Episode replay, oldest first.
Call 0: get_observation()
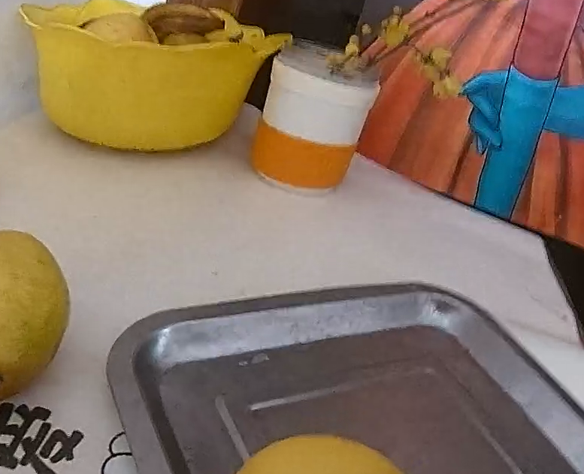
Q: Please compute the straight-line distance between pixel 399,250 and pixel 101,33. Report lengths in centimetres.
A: approx. 25.5 centimetres
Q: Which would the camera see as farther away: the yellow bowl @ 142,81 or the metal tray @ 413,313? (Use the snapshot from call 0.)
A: the yellow bowl
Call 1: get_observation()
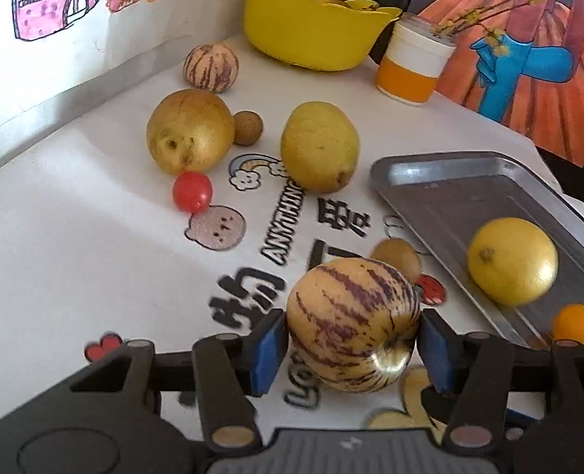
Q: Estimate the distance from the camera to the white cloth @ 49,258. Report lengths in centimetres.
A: approx. 16.5 centimetres
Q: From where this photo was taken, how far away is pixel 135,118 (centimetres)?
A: approx. 27.5 centimetres
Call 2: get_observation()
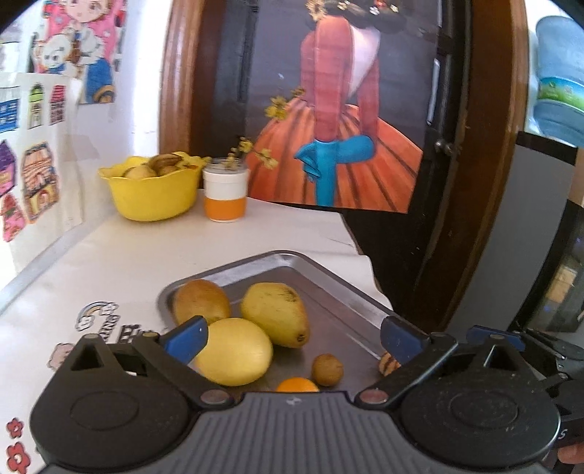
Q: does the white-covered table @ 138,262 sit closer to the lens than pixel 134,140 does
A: yes
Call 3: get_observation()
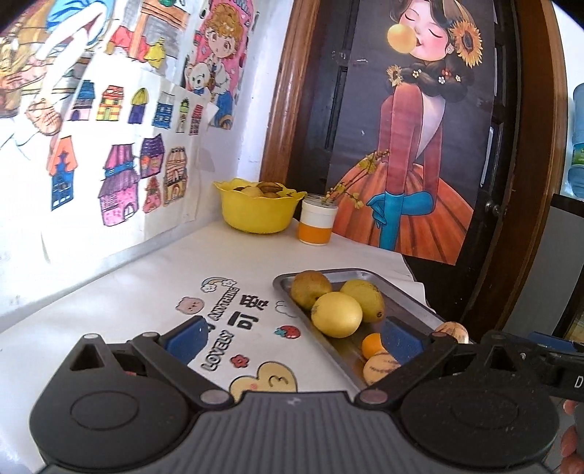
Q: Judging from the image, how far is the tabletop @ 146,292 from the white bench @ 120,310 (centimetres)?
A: approx. 5.2 centimetres
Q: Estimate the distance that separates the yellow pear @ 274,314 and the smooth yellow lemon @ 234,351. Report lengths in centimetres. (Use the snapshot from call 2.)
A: approx. 5.1 centimetres
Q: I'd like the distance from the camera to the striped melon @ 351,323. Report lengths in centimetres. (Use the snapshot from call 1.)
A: approx. 12.2 centimetres
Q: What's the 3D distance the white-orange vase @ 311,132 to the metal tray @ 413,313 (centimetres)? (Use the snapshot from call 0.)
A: approx. 16.9 centimetres
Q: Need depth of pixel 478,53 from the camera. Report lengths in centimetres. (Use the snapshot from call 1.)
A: approx. 72.3 centimetres
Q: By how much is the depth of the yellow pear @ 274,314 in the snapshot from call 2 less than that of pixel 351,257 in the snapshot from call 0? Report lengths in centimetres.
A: 14.0 centimetres
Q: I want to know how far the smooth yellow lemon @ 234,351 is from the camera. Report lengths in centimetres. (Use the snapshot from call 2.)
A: approx. 18.0 centimetres
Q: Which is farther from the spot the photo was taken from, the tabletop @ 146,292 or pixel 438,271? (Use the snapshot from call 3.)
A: pixel 438,271
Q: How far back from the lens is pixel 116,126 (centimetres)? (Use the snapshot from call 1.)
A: approx. 25.9 centimetres
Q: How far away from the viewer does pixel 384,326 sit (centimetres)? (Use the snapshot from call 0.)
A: approx. 28.0 centimetres
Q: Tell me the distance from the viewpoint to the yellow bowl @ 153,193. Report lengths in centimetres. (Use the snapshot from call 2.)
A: approx. 38.7 centimetres
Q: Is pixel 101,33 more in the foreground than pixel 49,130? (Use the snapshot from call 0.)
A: yes
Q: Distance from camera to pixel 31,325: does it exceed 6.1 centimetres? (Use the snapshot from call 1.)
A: yes
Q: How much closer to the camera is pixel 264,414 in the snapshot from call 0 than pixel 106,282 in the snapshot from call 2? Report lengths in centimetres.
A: 6.9 centimetres
